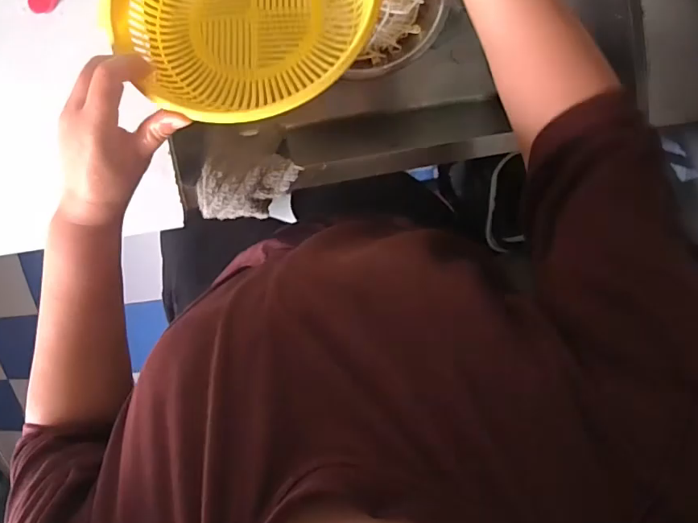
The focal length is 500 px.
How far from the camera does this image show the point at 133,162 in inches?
12.61

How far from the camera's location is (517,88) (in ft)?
1.08

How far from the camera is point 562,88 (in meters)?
0.31

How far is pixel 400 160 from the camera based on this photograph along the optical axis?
0.56 meters

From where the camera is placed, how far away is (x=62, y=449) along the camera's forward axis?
11.32 inches

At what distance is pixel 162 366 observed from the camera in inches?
10.41

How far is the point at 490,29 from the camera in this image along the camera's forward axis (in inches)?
12.32

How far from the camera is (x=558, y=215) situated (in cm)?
30.9

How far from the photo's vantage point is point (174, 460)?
21.9 centimetres
